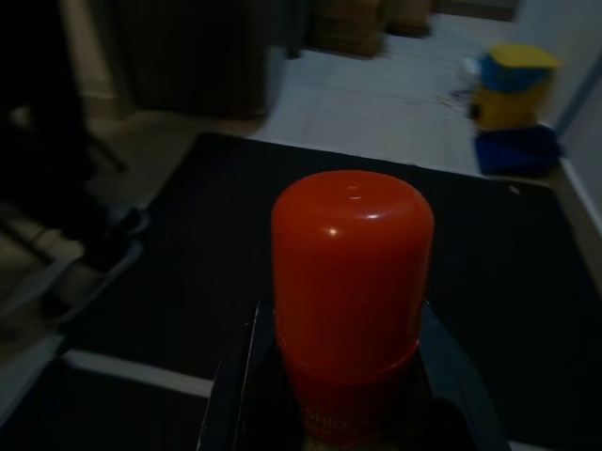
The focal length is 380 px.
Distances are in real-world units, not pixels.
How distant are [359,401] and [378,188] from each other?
36 mm

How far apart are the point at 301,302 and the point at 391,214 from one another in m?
0.020

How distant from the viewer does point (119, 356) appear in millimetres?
825

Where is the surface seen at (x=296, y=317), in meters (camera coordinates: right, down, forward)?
(-0.001, 0.016, 0.062)

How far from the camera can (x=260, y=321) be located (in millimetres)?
75

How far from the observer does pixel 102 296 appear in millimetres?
918

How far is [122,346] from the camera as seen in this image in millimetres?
841

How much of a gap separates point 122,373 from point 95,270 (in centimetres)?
25.7

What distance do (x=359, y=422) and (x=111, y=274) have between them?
99.1 centimetres

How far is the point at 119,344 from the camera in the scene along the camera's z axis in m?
0.844

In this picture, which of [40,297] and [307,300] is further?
[40,297]

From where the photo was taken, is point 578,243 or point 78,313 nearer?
point 78,313

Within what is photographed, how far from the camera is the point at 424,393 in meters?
0.064

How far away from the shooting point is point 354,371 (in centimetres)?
6.1

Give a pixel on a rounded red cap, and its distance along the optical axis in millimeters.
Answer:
(351, 254), 57 millimeters

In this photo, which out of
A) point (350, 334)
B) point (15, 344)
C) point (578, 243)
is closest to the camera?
point (350, 334)

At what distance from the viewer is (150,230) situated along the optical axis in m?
1.069

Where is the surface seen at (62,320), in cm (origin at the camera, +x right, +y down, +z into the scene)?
(-53.9, 22.5, 86.2)
